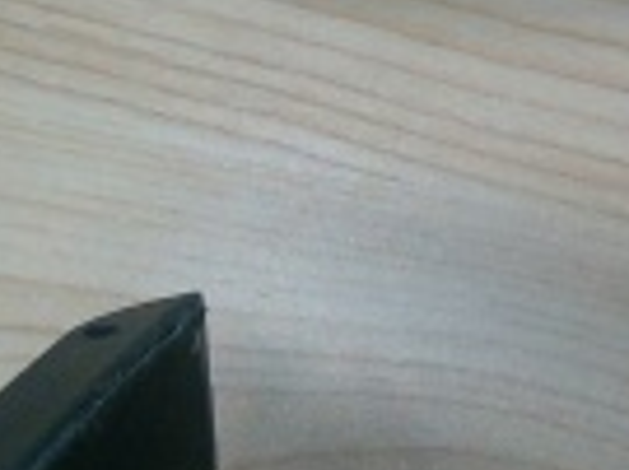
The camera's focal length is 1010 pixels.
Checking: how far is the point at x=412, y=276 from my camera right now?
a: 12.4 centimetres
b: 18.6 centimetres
a
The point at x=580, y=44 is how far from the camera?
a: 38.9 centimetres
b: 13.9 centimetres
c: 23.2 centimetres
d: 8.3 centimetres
b
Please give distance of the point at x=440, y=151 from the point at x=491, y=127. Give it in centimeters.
0.7 centimetres.
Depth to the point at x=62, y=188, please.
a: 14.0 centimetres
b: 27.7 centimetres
a
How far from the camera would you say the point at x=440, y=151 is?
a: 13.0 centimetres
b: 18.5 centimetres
a
